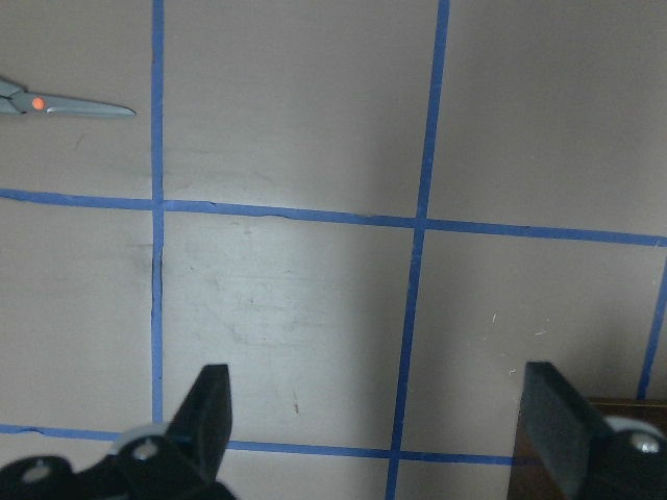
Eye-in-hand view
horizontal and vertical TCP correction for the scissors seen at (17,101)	Left 30 centimeters / up 11 centimeters
